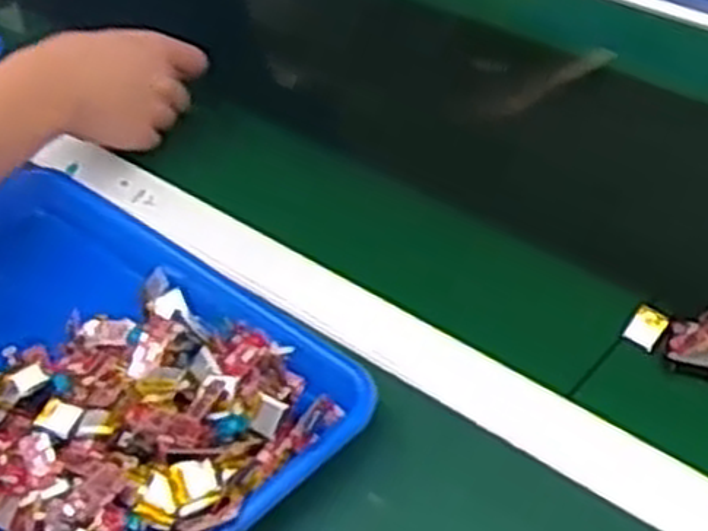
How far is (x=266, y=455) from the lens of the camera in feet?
1.78

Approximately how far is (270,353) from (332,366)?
34 millimetres

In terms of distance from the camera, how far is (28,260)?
71.0cm

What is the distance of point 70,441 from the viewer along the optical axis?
1.835 ft

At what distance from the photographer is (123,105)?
72.0 cm

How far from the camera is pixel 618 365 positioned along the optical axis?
0.59 metres

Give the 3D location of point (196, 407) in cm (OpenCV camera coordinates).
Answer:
(-7.8, 7.1, 54.8)

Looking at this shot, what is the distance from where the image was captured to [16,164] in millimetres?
670

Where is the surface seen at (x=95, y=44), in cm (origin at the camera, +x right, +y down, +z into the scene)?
(-16.4, -14.2, 69.7)

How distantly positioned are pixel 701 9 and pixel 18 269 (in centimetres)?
57.8

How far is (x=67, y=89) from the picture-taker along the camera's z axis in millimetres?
689

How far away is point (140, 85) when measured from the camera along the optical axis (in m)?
0.72

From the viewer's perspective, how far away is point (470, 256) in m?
1.22

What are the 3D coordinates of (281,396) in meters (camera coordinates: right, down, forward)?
(-0.037, 0.067, 0.561)
